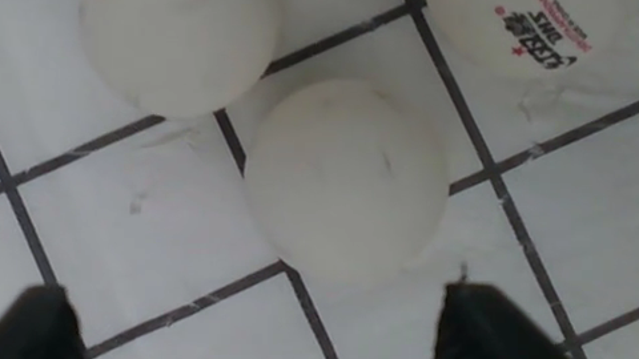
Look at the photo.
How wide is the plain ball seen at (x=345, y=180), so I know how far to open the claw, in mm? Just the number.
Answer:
37
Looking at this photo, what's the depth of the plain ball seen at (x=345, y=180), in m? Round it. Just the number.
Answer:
0.22
